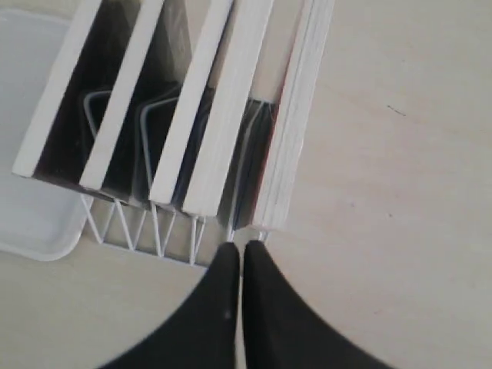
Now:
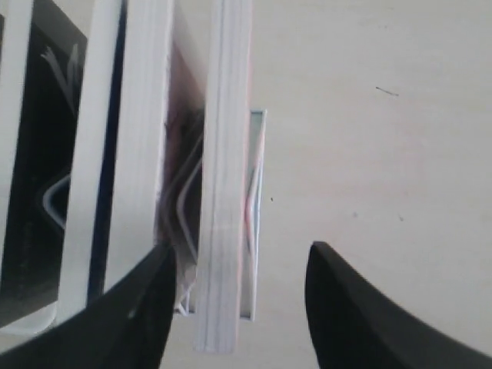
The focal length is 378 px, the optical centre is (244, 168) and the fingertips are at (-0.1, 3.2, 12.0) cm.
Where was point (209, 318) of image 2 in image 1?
[266, 208]
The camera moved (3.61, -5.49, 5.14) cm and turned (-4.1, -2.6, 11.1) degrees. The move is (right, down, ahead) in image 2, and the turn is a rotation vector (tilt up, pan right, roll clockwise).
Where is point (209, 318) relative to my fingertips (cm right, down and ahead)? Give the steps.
Match in image 1: (266, 208)
Lens distortion: small
Without the rotation = (266, 208) rotated by (4.1, 2.6, -11.1) degrees = (288, 174)
Shift in y = 174 - 318 = -144 px
Pixels from centre = 174 - 168 = 6 px
Depth = (focal length * move down - pixels from centre * move ahead) / shift = (378 * (-5.49) - 6 * 5.14) / (-144) = (-2075.22 - 30.84) / (-144) = -2106.06 / (-144) = 14.6 cm
Right of the camera = (x - centre x) * depth / focal length = (209 - 244) * 14.6 / 378 = -1.4 cm
Down from the camera = (y - centre y) * depth / focal length = (318 - 168) * 14.6 / 378 = 5.8 cm
Offset = (right, down, depth) - fingertips = (-1.4, 5.8, 14.6) - (-0.1, 3.2, 12.0) = (-1.3, 2.6, 2.6) cm
If I closed now, would that point be between the fingertips? no
